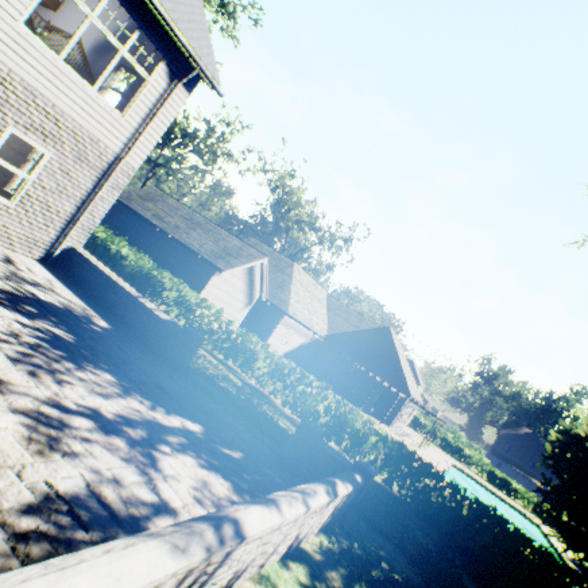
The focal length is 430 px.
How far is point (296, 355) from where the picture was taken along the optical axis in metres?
39.7

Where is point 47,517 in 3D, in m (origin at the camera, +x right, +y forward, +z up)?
(-2.07, 3.80, -1.91)

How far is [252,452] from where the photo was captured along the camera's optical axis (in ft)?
26.8

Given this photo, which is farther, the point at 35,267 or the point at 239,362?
the point at 239,362

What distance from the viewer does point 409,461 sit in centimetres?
1639

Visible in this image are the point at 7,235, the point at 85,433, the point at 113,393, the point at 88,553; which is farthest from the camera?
the point at 7,235

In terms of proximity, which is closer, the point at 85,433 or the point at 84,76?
the point at 85,433

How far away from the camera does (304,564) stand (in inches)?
217

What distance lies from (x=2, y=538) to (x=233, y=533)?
1691 mm

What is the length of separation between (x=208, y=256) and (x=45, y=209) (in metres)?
14.6

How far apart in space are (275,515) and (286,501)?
0.40m

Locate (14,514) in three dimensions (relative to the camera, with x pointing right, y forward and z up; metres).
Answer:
(-2.24, 3.63, -1.79)

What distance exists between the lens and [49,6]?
1636 centimetres

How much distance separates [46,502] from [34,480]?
11.5 inches

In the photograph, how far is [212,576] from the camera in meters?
3.59

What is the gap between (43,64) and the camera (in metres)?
10.2

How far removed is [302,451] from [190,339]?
3729 millimetres

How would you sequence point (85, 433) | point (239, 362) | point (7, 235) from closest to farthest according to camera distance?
point (85, 433) → point (7, 235) → point (239, 362)

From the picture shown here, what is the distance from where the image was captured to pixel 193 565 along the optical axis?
10.0 feet

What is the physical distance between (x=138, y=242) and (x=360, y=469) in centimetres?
2443

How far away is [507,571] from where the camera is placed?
13.3 m

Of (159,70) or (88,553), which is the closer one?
(88,553)

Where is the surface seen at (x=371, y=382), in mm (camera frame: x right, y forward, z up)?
(7508, 40096, -8498)
